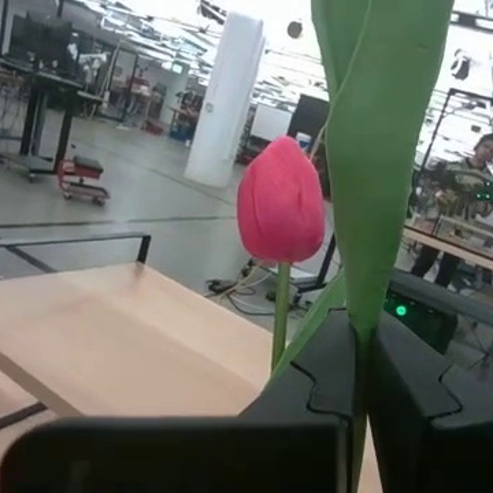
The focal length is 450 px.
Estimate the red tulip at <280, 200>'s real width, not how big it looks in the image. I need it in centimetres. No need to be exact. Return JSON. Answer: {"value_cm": 3}
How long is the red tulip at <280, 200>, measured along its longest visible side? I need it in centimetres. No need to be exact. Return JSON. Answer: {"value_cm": 5}
